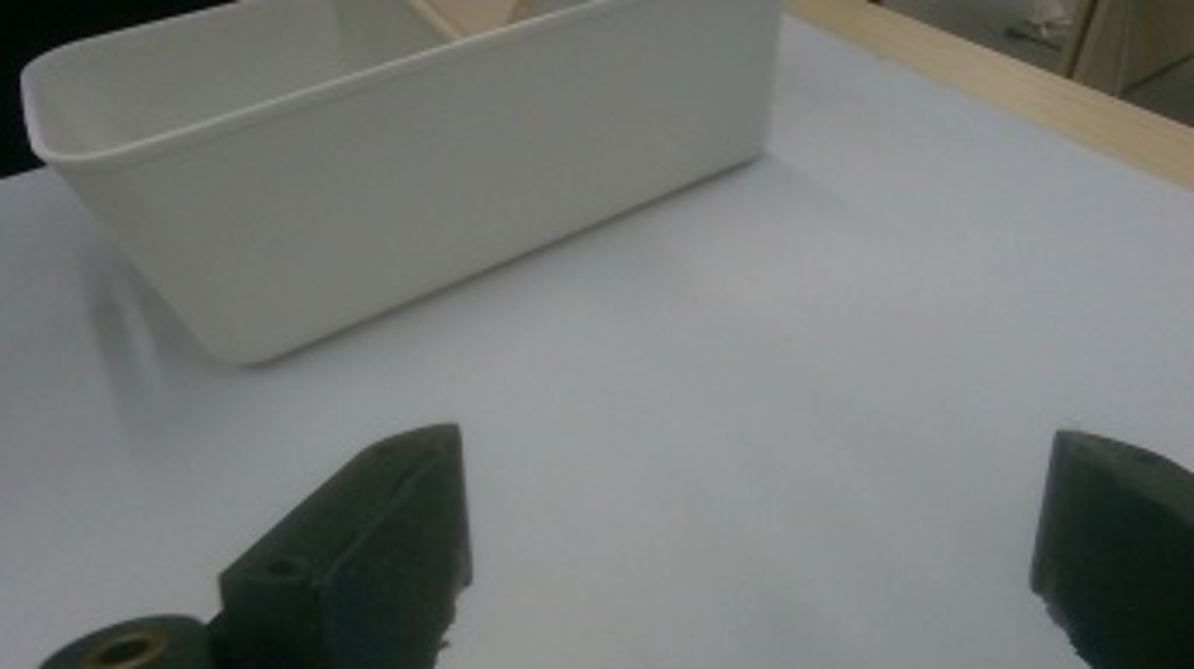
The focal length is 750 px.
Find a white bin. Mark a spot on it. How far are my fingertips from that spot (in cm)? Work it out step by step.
Where the fingertips would meet: at (741, 457), depth: about 11.2 cm
White bin: at (319, 160), depth: about 24.7 cm
Ahead = object depth - fingertip depth = 24.7 - 11.2 = 13.5 cm
Right of the fingertips: about -12.9 cm
Down from the fingertips: about -9.0 cm
Distance = sqrt(ahead^2 + right^2 + down^2) = sqrt(13.5^2 + (-12.9)^2 + (-9.0)^2) = 20.7 cm
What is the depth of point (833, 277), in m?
0.303
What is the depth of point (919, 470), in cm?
23.8
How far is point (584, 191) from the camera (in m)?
0.315
